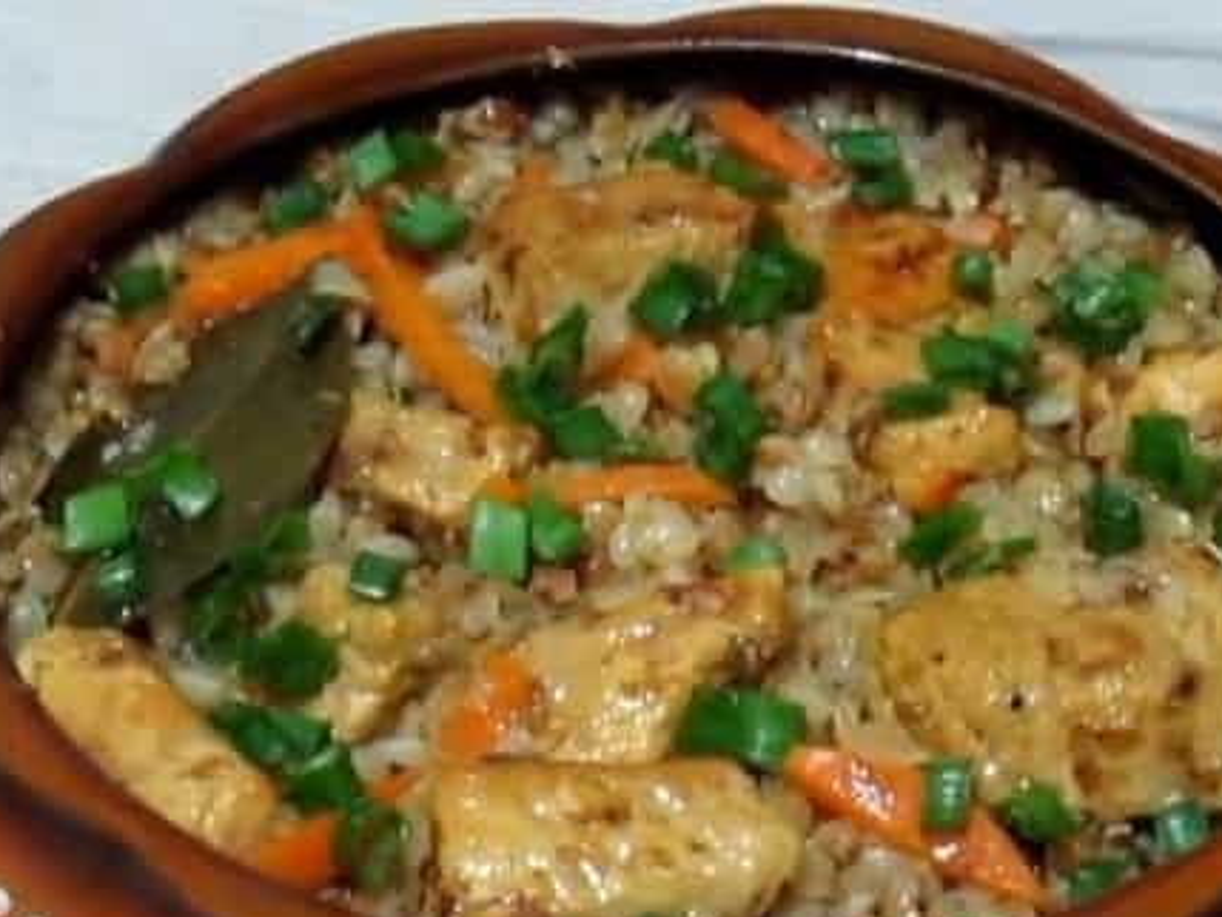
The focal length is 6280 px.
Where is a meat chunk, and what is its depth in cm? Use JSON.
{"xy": [1086, 684], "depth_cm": 71.6}
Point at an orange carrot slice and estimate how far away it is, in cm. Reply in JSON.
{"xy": [904, 818], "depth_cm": 70.6}
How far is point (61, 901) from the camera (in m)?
0.683
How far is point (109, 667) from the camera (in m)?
0.709
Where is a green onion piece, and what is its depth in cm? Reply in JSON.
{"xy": [742, 724], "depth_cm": 71.0}
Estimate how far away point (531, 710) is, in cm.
71.7
